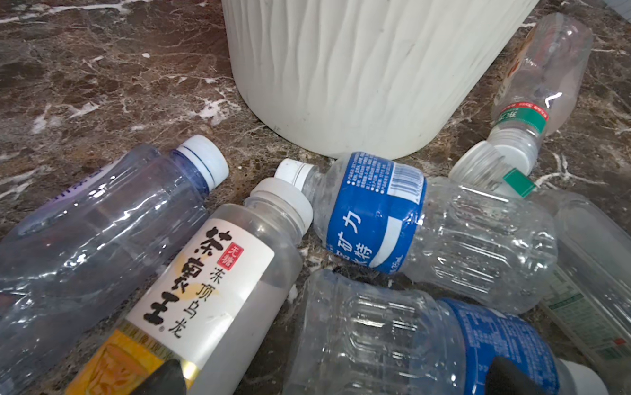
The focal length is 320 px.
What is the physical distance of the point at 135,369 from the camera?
12.2 cm

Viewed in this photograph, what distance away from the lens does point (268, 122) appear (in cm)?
26.2

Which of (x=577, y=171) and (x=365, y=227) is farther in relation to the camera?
(x=577, y=171)

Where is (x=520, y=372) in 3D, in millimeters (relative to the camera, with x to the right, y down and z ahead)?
(54, 43, 81)

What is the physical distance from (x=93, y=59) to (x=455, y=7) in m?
0.284

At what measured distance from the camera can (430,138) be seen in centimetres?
27.5

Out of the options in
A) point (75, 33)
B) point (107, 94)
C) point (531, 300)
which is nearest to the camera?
point (531, 300)

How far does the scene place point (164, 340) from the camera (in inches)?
5.06

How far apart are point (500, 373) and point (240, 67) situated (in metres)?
0.241

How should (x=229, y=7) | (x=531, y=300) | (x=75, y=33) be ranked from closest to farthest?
(x=531, y=300), (x=229, y=7), (x=75, y=33)

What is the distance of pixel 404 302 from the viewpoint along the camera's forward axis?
0.487ft

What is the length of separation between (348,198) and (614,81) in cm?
47.2

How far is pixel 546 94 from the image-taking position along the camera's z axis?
0.266m

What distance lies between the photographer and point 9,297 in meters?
0.138

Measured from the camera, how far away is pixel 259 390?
0.175 metres

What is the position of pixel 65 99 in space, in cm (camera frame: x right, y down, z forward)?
(-18.9, -7.0, 25.2)

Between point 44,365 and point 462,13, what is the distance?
0.258m

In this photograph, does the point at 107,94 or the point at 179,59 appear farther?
the point at 179,59

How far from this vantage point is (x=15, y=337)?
13.9 centimetres

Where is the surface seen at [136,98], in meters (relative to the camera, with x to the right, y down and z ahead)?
(-0.143, -0.075, 0.263)

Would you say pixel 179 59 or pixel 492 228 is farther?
pixel 179 59

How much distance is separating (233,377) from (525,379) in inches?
4.46

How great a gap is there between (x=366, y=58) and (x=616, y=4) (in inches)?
29.23
